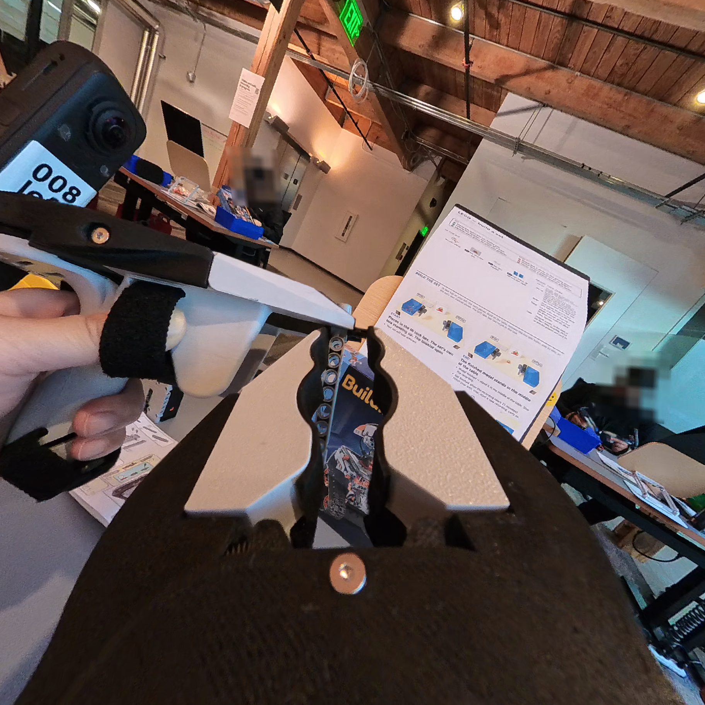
The distance from the camera to pixel (690, 304) is three hundred fifty-seven centimetres.
The distance from the camera to pixel (40, 448) is thirteen centimetres.
The distance from the camera to pixel (447, 347) is forty-nine centimetres.
